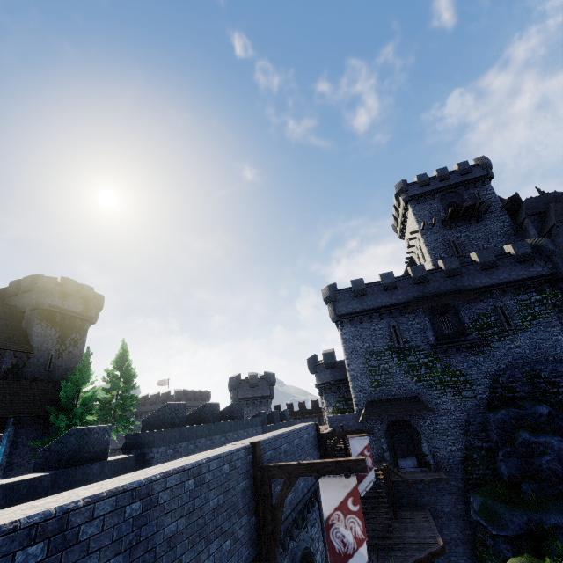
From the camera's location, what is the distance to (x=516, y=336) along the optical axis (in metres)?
24.4

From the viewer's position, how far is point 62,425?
77.5 feet

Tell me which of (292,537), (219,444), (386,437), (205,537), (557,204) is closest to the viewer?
(205,537)

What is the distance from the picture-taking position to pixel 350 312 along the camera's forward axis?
95.9 ft

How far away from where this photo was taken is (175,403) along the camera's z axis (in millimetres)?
12172

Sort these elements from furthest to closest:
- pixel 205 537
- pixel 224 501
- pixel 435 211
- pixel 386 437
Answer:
pixel 435 211 → pixel 386 437 → pixel 224 501 → pixel 205 537

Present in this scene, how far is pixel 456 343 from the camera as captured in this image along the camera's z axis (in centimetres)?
2523

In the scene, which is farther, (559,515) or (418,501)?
(418,501)

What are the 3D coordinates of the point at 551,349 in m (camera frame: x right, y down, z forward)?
(22.36, 5.65, 23.34)

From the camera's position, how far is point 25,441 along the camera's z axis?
24.0 m

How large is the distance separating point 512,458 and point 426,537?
8.07 m

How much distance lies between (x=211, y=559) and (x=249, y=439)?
435 centimetres

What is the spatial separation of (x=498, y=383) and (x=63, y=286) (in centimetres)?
4492

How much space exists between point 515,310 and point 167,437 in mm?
29294

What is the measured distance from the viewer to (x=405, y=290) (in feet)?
93.1

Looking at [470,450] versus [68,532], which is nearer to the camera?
[68,532]

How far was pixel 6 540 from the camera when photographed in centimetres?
300

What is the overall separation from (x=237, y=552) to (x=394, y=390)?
2239 cm

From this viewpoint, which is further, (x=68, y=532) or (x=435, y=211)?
(x=435, y=211)

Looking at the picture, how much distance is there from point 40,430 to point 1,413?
3944 millimetres

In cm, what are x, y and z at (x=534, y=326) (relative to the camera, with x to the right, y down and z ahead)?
(2182, 391, 2428)

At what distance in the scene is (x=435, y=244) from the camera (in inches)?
1383

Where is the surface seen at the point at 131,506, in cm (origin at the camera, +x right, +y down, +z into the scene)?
(-237, 356, 446)
